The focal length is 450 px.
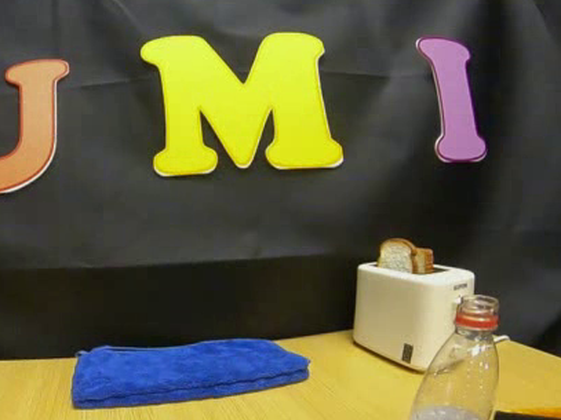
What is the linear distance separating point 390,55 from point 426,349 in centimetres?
63.8

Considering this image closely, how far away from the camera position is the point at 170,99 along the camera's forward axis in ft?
2.460

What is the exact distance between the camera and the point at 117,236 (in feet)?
2.261

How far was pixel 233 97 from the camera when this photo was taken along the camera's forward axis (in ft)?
2.559

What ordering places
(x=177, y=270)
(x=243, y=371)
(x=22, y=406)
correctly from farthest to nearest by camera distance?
(x=177, y=270), (x=243, y=371), (x=22, y=406)

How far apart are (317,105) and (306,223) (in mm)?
251

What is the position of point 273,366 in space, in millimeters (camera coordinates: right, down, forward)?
(2, 249, 599)

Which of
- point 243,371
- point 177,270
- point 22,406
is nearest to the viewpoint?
point 22,406

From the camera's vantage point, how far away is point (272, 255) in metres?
0.760

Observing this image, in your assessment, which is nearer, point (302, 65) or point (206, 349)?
point (206, 349)

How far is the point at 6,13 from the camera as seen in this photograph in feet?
2.307

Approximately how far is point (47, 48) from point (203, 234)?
50.4cm

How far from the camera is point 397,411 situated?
0.505m

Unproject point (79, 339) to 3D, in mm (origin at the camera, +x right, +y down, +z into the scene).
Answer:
(-333, 252, 660)

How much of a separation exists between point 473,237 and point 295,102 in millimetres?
471

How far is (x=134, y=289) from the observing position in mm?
688

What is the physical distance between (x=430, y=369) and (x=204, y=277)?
1.700ft

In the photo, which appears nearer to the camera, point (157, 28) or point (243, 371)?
point (243, 371)

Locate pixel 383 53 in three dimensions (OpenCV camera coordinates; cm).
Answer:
(24.7, -36.8, 87.5)

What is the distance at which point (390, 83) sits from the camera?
2.837ft

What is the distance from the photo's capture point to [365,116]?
2.767 feet

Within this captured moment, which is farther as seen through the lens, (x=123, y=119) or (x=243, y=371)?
(x=123, y=119)

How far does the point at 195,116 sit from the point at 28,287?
449 mm
